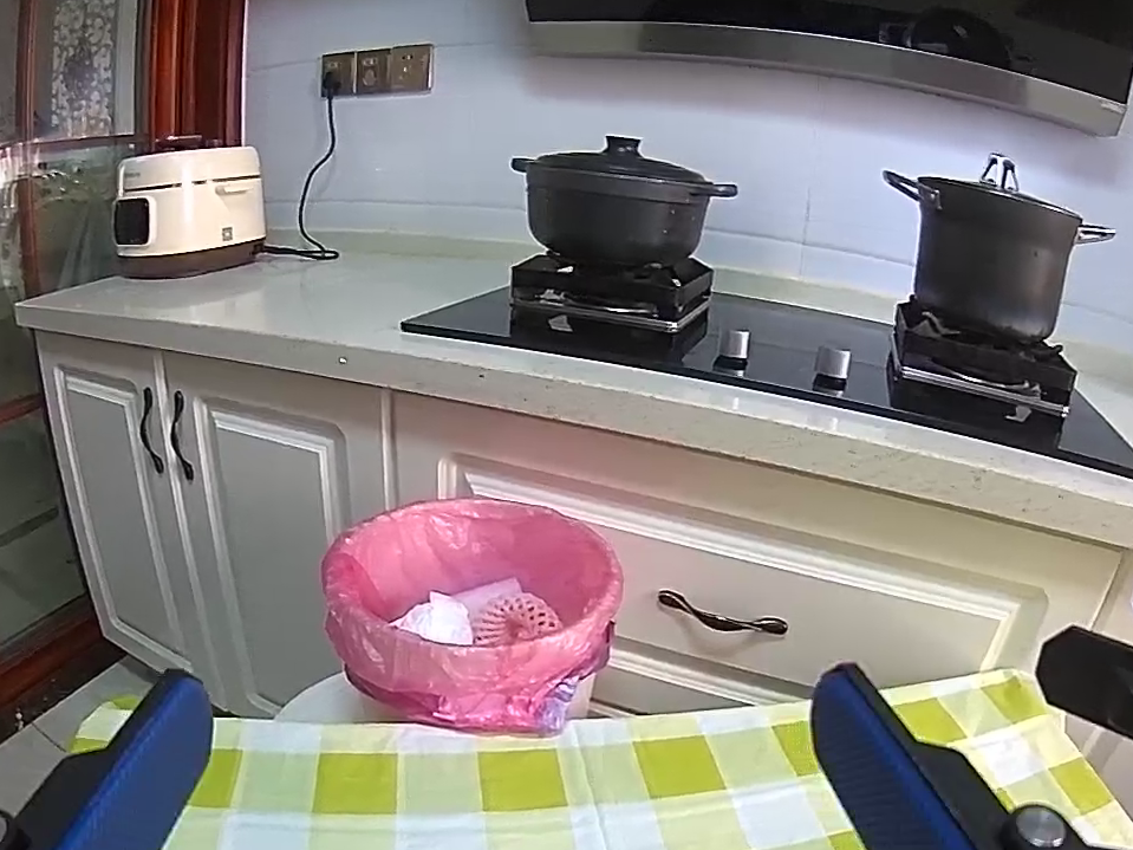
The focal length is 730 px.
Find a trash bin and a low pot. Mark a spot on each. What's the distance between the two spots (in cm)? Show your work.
Trash bin: at (386, 566), depth ≈ 66.7 cm
Low pot: at (597, 208), depth ≈ 78.2 cm
Gap in the image plane ≈ 43.9 cm
Depth gap = 78.2 − 66.7 = 11.5 cm
Total distance = √(gap in the image plane² + depth gap²) = √(43.9² + 11.5²) = 45.4 cm
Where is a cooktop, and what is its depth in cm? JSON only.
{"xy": [787, 336], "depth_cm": 81.1}
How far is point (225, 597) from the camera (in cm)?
102.6
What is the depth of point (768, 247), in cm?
105.6
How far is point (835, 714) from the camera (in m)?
0.098
